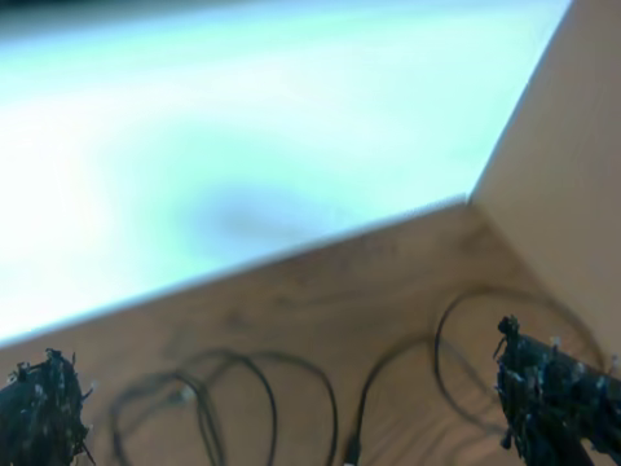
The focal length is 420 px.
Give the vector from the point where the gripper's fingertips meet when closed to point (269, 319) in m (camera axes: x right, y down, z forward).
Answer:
(-0.050, 0.087, 0.497)

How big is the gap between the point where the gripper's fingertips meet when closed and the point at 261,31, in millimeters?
350

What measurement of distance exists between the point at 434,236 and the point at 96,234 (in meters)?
0.508

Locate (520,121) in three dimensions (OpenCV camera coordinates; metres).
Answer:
(0.294, -0.158, 0.612)

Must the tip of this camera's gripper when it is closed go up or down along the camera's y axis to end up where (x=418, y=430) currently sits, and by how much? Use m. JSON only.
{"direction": "down", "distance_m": 0.205}

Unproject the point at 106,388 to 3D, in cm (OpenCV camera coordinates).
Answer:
(-25.9, 19.8, 51.2)

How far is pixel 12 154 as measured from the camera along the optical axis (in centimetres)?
35.1

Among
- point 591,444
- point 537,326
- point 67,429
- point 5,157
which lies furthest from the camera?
point 537,326

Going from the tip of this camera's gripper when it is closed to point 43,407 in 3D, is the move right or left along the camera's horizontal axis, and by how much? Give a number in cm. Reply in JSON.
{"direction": "left", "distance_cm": 4.5}

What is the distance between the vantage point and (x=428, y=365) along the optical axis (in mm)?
572

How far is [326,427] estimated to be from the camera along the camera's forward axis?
511 millimetres

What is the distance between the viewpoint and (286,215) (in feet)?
1.924

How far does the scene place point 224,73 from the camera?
38.3 cm

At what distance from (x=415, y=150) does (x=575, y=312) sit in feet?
1.051

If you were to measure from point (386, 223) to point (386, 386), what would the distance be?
0.888 feet

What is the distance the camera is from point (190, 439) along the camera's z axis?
0.487 metres

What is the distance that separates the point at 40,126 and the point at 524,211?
636mm

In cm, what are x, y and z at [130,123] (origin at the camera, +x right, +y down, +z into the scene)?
(-16.9, -10.3, 37.9)

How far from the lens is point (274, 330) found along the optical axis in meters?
0.581

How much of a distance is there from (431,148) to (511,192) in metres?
0.158

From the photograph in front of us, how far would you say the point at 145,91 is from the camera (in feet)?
1.190

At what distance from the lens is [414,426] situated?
1.715ft

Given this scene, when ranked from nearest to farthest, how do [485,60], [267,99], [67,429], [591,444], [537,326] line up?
[591,444] → [67,429] → [267,99] → [485,60] → [537,326]

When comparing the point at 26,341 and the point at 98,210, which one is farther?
the point at 26,341

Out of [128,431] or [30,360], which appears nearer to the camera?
[128,431]

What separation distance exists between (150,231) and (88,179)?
0.356 feet

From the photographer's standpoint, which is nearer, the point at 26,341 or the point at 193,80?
the point at 193,80
